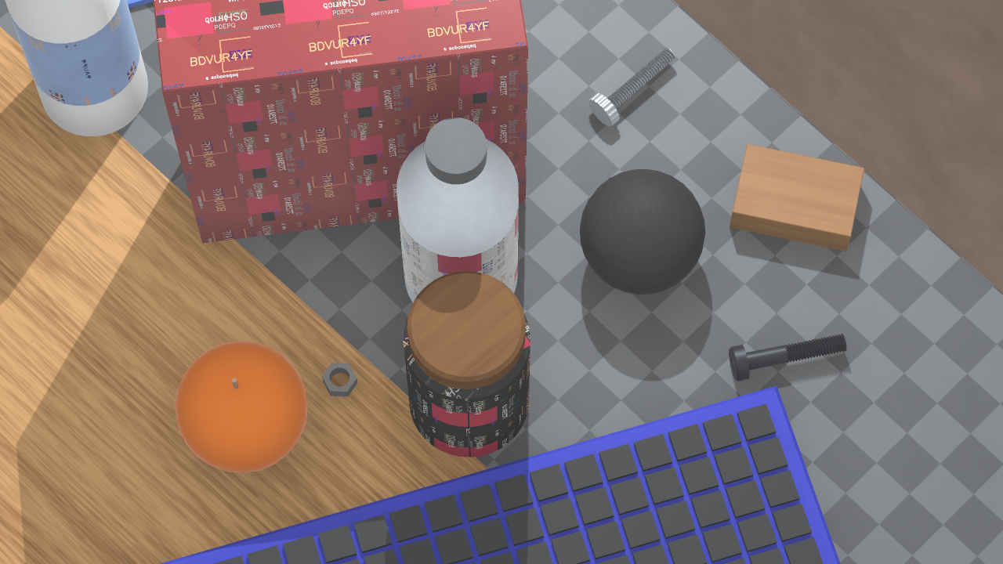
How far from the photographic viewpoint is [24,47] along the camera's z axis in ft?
4.809

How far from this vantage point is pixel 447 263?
4.653 feet

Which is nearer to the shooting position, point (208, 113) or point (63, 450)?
point (208, 113)

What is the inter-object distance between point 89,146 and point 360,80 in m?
0.243

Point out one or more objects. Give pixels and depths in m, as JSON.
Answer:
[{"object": "block", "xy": [797, 197], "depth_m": 1.507}, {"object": "box", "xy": [329, 101], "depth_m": 1.376}]

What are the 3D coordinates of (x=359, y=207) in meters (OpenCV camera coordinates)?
(-0.076, -0.040, 1.502)

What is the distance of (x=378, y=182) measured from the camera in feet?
4.843

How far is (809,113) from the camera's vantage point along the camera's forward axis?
206.7cm

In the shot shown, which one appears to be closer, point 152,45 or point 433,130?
point 433,130

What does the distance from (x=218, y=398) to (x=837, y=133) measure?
2.495 ft

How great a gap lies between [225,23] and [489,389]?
221 millimetres

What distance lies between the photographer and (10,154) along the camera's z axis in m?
1.540

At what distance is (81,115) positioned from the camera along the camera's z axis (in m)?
1.518

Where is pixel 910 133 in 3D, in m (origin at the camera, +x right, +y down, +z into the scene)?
(0.286, -0.104, 1.955)

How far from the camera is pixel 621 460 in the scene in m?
1.457

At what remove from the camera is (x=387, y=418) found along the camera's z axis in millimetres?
1483

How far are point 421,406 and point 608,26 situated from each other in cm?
27.2
